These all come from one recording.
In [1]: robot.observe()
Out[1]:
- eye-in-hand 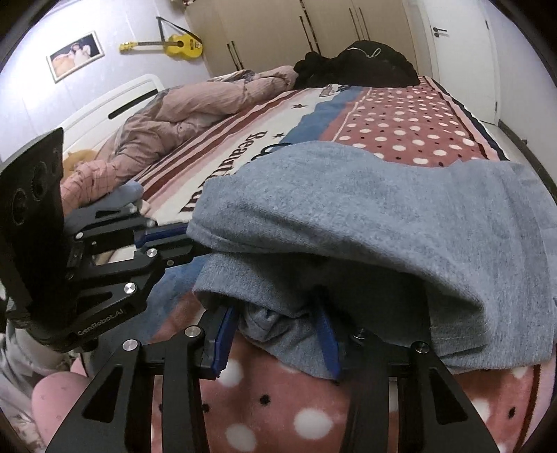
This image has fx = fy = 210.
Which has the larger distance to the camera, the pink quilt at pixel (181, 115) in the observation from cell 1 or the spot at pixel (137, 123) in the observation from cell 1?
The farther one is the pink quilt at pixel (181, 115) in the observation from cell 1.

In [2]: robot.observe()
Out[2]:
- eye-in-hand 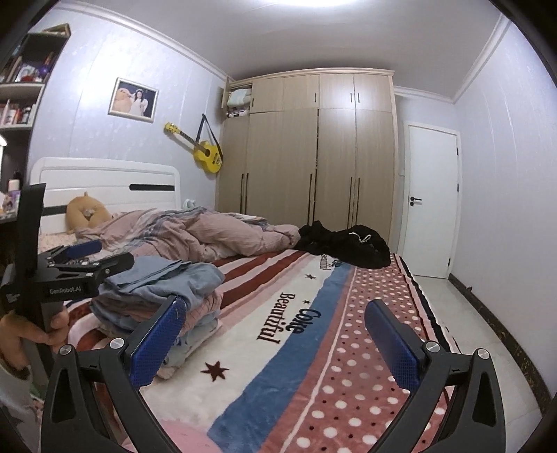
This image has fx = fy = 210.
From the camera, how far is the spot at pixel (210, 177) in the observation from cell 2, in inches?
Roughly 102.0 in from the viewpoint.

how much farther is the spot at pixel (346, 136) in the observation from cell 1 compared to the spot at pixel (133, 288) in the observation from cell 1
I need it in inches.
8.3 in behind.

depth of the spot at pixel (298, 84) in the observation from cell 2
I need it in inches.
Somewhere near 81.6 in.

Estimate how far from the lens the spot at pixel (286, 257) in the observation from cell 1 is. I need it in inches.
The spot at pixel (286, 257) in the observation from cell 1 sits about 4.2 in away.

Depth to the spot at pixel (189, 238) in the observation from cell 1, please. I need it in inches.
5.2 in from the camera.

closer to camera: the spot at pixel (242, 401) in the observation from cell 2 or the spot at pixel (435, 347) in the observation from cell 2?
The spot at pixel (435, 347) in the observation from cell 2 is closest.

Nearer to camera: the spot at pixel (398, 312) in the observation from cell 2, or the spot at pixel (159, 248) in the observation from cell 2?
The spot at pixel (398, 312) in the observation from cell 2, I think.

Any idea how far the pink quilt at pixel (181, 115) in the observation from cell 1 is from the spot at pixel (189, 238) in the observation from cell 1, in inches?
Close to 34.6 in.

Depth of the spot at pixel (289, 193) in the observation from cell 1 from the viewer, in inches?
About 3.9 in.

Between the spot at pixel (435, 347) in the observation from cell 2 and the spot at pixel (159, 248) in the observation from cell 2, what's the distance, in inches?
My estimate is 39.4 in.

